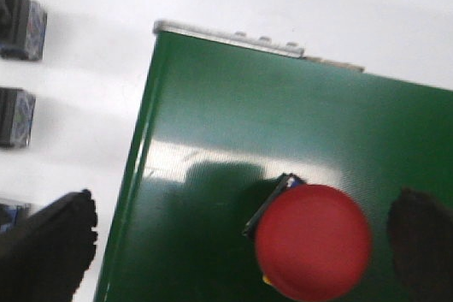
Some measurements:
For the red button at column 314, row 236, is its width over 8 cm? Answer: No
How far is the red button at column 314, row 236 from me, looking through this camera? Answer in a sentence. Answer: The red button at column 314, row 236 sits 14.4 cm from the camera.
